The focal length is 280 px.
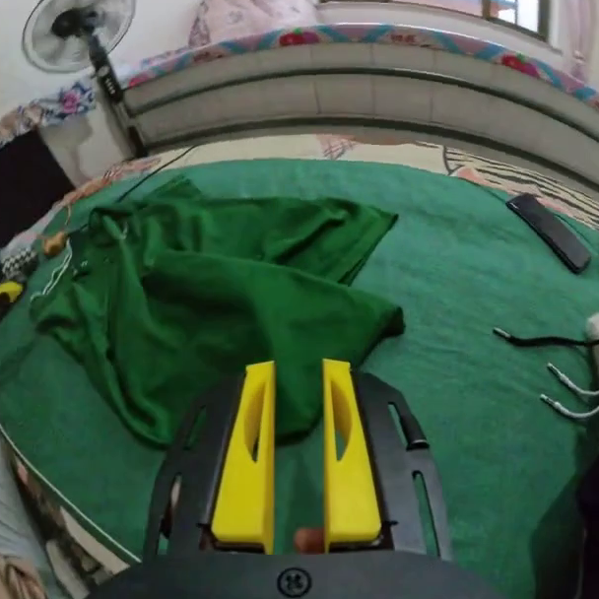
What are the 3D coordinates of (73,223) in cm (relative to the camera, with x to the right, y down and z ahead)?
(-75.3, -30.5, 76.5)

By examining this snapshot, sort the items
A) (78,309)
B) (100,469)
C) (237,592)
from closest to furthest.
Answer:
(237,592) → (100,469) → (78,309)

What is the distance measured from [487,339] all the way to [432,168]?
48.9 cm

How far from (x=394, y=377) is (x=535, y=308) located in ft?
0.879

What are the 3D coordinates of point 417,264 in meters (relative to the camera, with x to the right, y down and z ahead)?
(0.175, -0.059, 0.402)

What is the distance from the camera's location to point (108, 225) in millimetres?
590

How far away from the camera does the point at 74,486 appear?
243mm

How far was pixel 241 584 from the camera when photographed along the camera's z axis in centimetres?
3.2

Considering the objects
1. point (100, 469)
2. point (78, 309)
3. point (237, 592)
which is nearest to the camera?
point (237, 592)

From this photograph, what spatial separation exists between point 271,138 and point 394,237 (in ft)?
2.093

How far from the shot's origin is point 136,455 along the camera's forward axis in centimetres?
27.0

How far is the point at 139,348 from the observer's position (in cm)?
36.2

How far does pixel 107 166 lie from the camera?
1385 millimetres

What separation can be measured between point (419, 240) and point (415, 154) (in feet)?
1.314

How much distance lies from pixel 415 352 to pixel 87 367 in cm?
48.7

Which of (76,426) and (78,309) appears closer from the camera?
(76,426)

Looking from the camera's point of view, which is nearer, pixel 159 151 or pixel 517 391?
pixel 517 391

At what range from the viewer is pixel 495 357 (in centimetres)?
29.7

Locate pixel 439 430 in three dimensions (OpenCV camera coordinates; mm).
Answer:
(153, 133, 250)

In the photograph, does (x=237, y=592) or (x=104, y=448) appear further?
(x=104, y=448)

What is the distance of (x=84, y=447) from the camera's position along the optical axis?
279 millimetres

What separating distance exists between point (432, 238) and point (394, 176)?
0.204 meters

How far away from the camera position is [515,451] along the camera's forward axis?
8.71 inches
